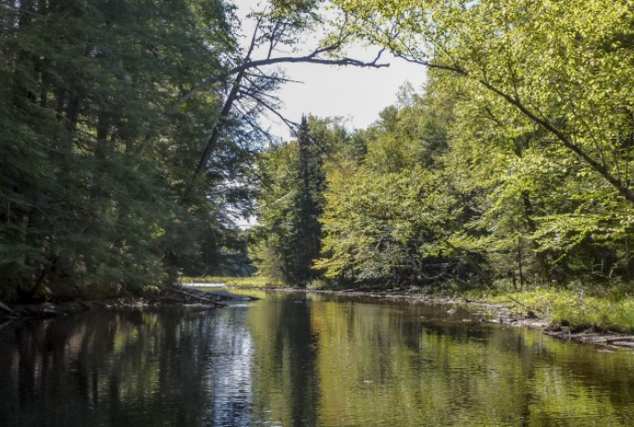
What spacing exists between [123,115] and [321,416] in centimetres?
1061

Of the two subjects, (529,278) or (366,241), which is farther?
(366,241)

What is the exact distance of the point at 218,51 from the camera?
2064cm

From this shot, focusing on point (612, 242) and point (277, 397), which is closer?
point (277, 397)

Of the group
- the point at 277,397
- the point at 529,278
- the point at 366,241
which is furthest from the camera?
the point at 366,241

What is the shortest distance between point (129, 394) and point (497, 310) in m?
19.3

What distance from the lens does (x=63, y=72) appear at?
46.0ft

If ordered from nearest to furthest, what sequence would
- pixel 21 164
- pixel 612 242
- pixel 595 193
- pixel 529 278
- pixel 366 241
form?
pixel 21 164
pixel 595 193
pixel 612 242
pixel 529 278
pixel 366 241

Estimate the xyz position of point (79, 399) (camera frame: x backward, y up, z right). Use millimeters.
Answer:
(-9164, -2687, -3427)

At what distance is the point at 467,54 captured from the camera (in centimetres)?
1369

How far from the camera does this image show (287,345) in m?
15.6

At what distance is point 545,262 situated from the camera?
2761 cm

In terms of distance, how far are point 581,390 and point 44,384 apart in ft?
28.1

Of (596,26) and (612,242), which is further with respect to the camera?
(612,242)

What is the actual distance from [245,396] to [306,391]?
104 centimetres

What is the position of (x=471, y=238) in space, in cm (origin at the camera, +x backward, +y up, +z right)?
(-3244, -130, 788)

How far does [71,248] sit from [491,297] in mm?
22020

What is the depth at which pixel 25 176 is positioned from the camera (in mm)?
13125

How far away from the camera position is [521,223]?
30.0 m

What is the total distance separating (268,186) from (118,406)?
18735 mm

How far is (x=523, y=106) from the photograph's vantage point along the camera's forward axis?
1373cm

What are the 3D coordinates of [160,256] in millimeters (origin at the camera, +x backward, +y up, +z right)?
(-25000, -1692, -6149)

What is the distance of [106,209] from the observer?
16328 mm
